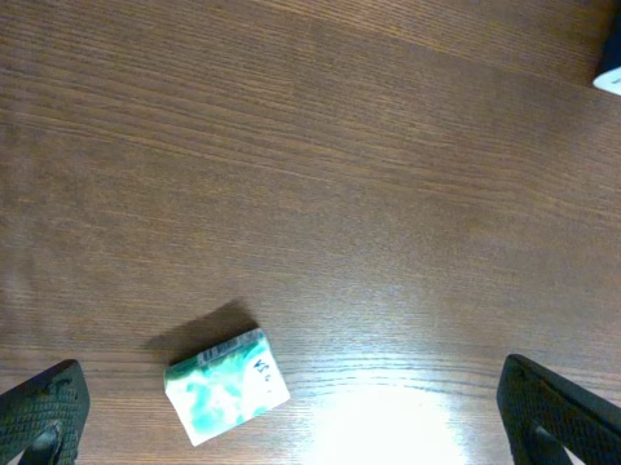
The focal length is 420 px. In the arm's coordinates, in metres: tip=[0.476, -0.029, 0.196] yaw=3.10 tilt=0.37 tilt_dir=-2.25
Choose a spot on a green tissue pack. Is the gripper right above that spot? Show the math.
Green tissue pack: pixel (224, 382)
Spot straight below the gripper: (228, 233)
Error right in the image ≈ -0.006 m
Error up in the image ≈ -0.097 m
Image right, in the arm's axes = (cos(yaw), sin(yaw)) = (cos(3.10), sin(3.10)) = (-0.999, 0.042)
Image up, in the arm's axes = (-sin(yaw), cos(yaw)) = (-0.042, -0.999)
Move = error right × image right + error up × image up = -0.006 × (-0.999, 0.042) + (-0.097) × (-0.042, -0.999) = (0.010, 0.097) m
New position = tip + move = (0.476, -0.029) + (0.010, 0.097) = (0.486, 0.068) m
Distance to move = √(0.010² + 0.097²) = 0.098 m
Lined up (within 0.02 m)? 0.098 ≥ 0.02, so no
